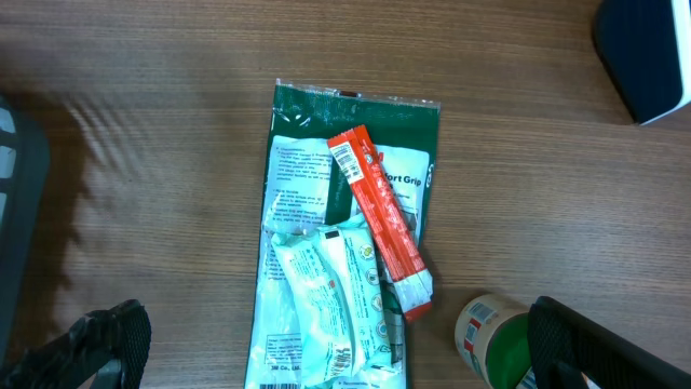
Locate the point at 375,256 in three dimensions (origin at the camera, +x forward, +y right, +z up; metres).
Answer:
(0.268, 0.022, -0.047)

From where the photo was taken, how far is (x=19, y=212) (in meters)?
0.258

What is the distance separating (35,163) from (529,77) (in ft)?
1.362

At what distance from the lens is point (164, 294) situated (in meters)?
0.284

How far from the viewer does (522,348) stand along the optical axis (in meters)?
0.216

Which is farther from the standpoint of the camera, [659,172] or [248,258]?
[659,172]

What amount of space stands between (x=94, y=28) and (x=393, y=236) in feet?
0.982

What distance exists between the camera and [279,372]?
0.266 m

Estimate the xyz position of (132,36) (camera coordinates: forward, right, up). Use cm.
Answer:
(29.0, -17.9, 13.3)

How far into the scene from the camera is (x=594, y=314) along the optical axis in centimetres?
31.0

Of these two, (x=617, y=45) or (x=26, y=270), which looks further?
(x=617, y=45)

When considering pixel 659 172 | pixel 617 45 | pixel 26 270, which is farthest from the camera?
pixel 659 172

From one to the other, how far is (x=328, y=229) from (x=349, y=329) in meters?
0.073

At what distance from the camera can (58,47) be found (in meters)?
0.286

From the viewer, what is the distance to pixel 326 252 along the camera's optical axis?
10.14 inches

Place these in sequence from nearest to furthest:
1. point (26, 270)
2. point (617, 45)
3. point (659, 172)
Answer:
point (26, 270)
point (617, 45)
point (659, 172)

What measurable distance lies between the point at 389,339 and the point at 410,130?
16.9 cm

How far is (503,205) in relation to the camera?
0.308m

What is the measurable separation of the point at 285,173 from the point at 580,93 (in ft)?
0.906

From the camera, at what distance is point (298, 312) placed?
25.5 centimetres

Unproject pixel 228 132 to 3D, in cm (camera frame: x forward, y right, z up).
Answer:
(29.3, -9.9, 5.3)

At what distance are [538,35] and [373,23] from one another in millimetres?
152

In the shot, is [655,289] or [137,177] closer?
[137,177]
